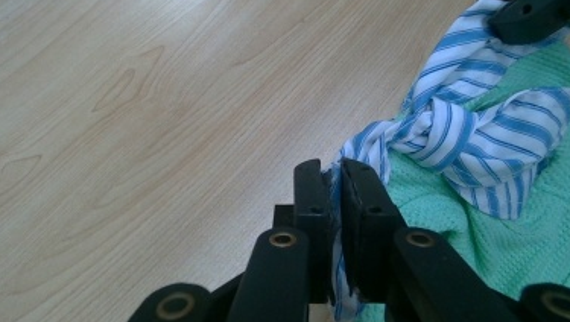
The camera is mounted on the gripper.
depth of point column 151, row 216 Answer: 178 mm
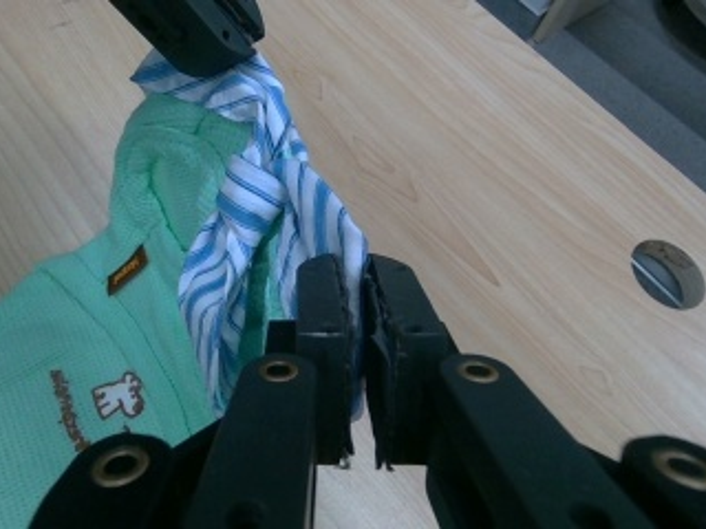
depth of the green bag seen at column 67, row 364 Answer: 219 mm
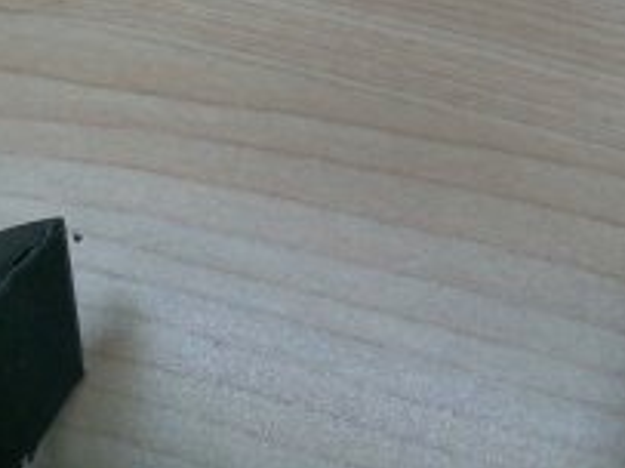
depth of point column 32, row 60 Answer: 121 mm
